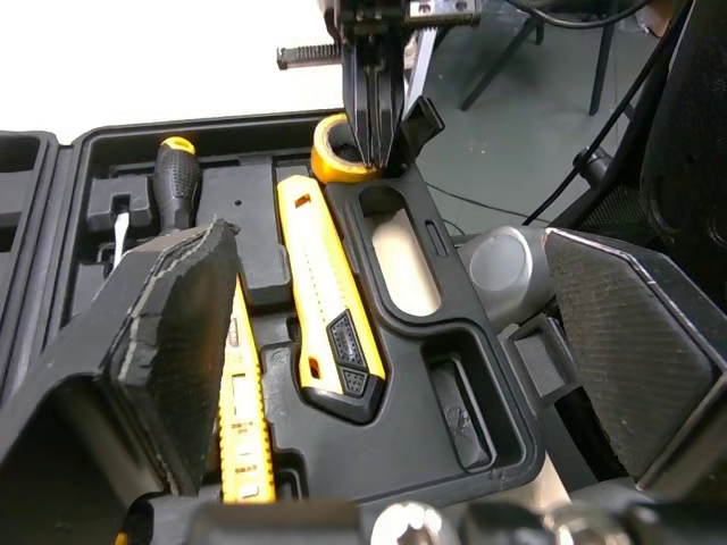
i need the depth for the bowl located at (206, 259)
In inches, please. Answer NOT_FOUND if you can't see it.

NOT_FOUND

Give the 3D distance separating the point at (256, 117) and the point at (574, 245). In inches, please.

About 8 inches apart.

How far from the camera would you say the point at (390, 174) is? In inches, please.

The point at (390, 174) sits about 10 inches away.

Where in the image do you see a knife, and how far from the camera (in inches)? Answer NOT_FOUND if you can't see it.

(328, 308), 8 inches

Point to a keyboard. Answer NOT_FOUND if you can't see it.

NOT_FOUND

